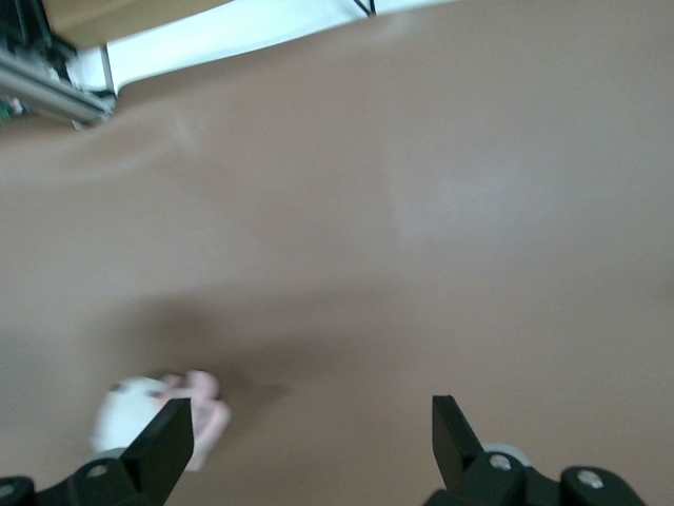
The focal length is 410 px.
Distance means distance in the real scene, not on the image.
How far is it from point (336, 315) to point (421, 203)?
209 millimetres

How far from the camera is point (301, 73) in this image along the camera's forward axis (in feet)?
2.005

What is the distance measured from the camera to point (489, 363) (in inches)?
23.18

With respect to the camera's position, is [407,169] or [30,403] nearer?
[407,169]

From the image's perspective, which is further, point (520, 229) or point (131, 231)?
point (131, 231)

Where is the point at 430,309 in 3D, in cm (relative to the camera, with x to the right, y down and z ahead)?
(13.3, 8.0, 59.8)

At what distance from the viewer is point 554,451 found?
22.84 inches

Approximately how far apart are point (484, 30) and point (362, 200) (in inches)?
11.63

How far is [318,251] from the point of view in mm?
617

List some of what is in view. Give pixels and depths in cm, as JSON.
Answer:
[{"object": "puppy plush", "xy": [129, 409], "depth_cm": 50.1}]

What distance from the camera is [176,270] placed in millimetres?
649

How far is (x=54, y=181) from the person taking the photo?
2.211 ft

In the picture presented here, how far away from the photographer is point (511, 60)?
56.9 cm

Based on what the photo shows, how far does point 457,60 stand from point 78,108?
56.8 cm

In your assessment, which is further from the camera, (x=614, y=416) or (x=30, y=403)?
(x=30, y=403)

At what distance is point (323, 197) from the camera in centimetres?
61.3

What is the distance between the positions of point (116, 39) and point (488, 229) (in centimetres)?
66.4

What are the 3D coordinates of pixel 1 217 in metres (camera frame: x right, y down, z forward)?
(-0.577, -0.063, 0.690)
